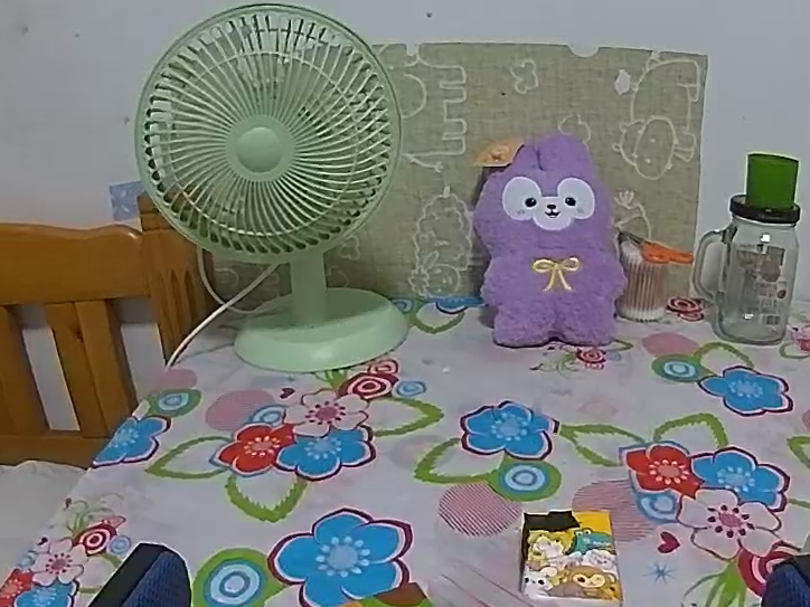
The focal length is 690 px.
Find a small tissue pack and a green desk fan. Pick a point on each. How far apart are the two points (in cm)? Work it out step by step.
Small tissue pack: at (571, 557), depth: about 35.4 cm
Green desk fan: at (274, 186), depth: about 50.3 cm
Gap in the image plane: about 31.3 cm
Depth gap = 50.3 - 35.4 = 14.9 cm
Distance = sqrt(gap in the image plane^2 + depth gap^2) = sqrt(31.3^2 + 14.9^2) = 34.7 cm
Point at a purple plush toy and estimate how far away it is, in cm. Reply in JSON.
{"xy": [547, 261], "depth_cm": 63.7}
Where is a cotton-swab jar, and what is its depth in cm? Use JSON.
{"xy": [647, 278], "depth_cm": 69.2}
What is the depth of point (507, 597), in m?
0.340
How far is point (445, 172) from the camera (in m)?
0.728
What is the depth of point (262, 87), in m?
0.471
